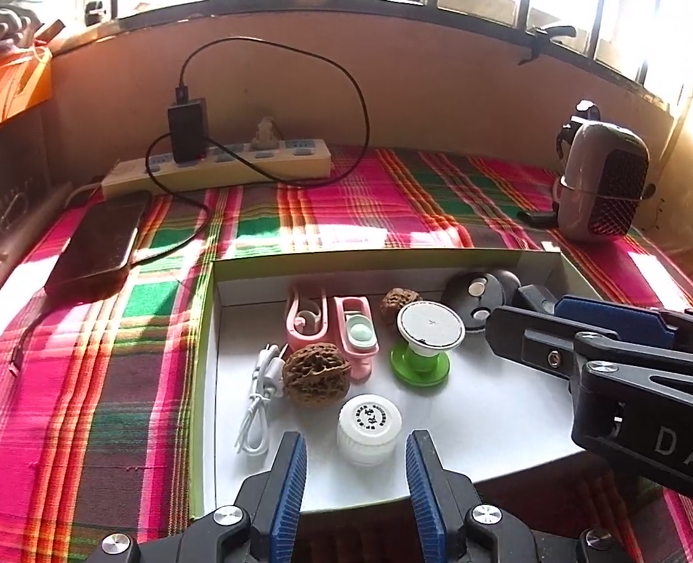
1. Who's farther from the camera here, the spot at pixel [311, 37] or the plaid tabletop at pixel [96, 396]?
[1] the spot at pixel [311, 37]
[2] the plaid tabletop at pixel [96, 396]
[1] the spot at pixel [311, 37]
2. Who's farther from the camera here, the spot at pixel [152, 185] or the spot at pixel [138, 547]?
[1] the spot at pixel [138, 547]
[2] the spot at pixel [152, 185]
[2] the spot at pixel [152, 185]
3. Who's farther from the camera here, the spot at pixel [245, 338] or the spot at pixel [538, 220]?
[1] the spot at pixel [245, 338]
[2] the spot at pixel [538, 220]
[2] the spot at pixel [538, 220]
4. Who's farther from the camera here, the spot at pixel [654, 434] or the spot at pixel [248, 507]?
[1] the spot at pixel [248, 507]
[2] the spot at pixel [654, 434]
[1] the spot at pixel [248, 507]
5. Checking: how far is the plaid tabletop at pixel [96, 396] from the spot at pixel [152, 185]?
[1] 1.102 m
[2] 0.259 m
[3] 0.534 m
[4] 2.277 m
[2] 0.259 m
6. Distance, the spot at pixel [654, 434] to the spot at pixel [538, 220]?
[1] 0.623 m
[2] 0.207 m
[3] 0.359 m
[4] 1.080 m
[3] 0.359 m
